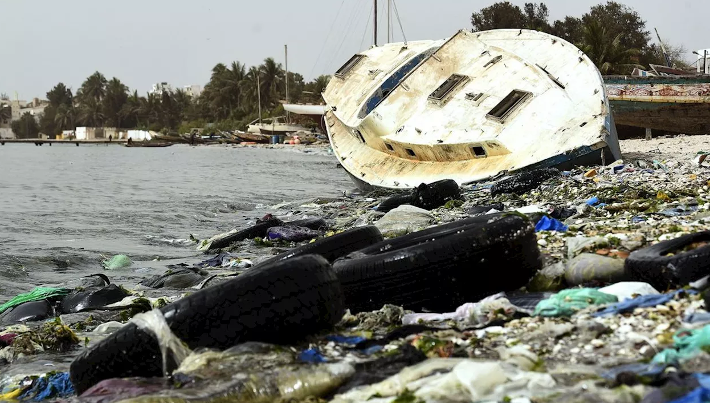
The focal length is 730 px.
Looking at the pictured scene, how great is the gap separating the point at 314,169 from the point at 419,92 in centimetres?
1636

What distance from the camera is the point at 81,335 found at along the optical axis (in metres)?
5.36

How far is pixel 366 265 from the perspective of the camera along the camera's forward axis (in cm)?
462

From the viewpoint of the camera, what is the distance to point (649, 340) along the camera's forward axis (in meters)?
3.11

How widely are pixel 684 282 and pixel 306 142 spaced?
60979 mm

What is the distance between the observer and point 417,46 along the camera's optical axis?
19130 mm

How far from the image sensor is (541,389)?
272cm

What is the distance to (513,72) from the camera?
14433mm

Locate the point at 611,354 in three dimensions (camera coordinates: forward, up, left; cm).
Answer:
(307, -64, -108)

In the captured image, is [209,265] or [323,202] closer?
[209,265]

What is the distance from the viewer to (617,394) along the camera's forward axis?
2527mm

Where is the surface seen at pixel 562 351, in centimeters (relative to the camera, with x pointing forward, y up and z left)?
(319, -66, -91)

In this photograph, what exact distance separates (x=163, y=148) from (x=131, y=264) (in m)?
73.1

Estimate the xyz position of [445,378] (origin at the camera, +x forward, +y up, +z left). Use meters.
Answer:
(2.86, -0.70, -0.36)

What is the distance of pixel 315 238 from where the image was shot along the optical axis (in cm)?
958

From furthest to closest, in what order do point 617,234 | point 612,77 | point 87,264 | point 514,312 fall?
point 612,77
point 87,264
point 617,234
point 514,312

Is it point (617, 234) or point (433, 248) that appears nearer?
point (433, 248)

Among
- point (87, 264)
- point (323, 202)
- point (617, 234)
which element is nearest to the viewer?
point (617, 234)

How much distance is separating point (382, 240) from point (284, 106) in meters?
42.9

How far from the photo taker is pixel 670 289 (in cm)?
397

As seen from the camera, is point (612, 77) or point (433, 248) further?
point (612, 77)

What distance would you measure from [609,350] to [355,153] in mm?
12996

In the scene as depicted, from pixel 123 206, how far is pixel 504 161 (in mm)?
9286
